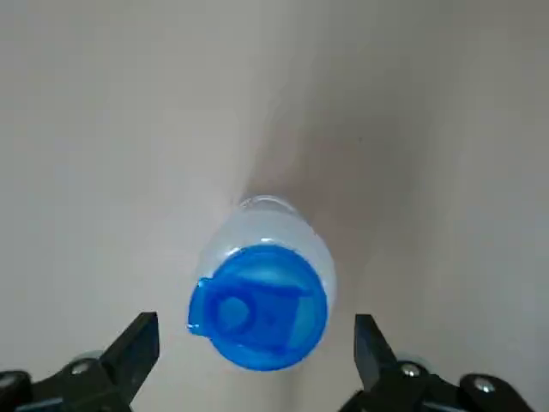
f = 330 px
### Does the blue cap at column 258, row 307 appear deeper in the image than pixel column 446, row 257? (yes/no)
no

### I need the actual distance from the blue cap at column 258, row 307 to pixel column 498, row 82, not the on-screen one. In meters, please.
0.401

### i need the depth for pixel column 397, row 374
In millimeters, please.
94

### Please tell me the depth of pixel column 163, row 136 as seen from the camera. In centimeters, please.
37.5

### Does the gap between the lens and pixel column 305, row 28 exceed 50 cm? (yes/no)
no

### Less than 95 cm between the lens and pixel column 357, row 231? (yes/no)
yes

